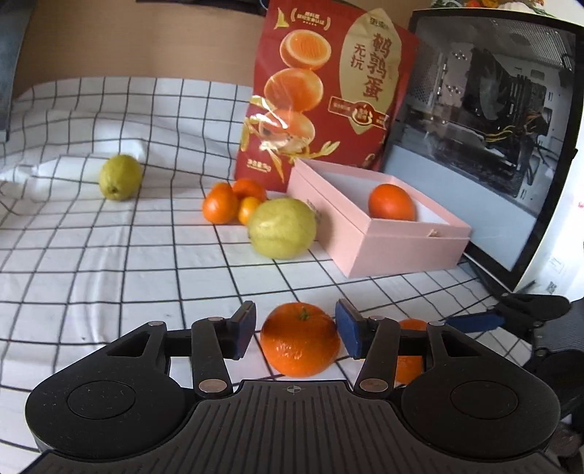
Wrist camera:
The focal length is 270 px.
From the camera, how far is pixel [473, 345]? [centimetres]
Its depth is about 6.9 centimetres.
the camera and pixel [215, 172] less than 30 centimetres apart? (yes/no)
No
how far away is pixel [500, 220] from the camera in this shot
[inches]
It's about 11.6 inches away.
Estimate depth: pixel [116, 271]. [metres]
Looks like 0.197 metres.
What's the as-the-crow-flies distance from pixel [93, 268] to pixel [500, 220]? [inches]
About 18.6 inches, straight-line.
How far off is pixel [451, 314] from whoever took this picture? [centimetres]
25.1 centimetres or so.
